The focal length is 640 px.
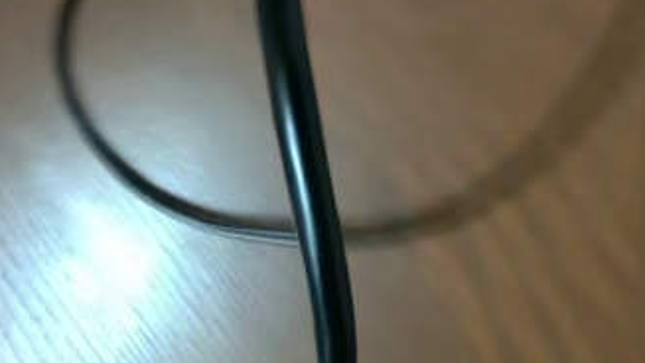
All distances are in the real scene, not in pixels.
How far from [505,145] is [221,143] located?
11.0 cm

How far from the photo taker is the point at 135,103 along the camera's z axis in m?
0.263

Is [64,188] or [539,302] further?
[64,188]

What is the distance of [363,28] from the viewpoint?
0.803ft

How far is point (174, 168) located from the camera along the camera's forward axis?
26.3 cm

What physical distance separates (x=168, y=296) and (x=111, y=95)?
3.41 inches

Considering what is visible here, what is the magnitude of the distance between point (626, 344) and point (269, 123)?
16.3 centimetres

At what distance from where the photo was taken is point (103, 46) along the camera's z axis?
26.2 cm

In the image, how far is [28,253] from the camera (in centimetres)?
27.9

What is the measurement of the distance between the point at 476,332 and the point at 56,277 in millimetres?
181

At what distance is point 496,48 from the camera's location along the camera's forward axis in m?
0.238

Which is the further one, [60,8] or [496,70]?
[60,8]

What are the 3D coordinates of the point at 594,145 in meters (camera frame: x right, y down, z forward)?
(0.100, -0.013, 0.236)

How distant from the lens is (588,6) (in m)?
0.231

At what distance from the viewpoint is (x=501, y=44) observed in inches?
9.35

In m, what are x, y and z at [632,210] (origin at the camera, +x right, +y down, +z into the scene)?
(0.115, 0.011, 0.237)

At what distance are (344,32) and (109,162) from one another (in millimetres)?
110

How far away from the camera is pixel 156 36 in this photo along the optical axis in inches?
10.15

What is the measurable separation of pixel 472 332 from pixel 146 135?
0.154 meters

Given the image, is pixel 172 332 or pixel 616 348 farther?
pixel 172 332

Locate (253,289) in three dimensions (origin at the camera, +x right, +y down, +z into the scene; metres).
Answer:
(-0.029, 0.045, 0.264)
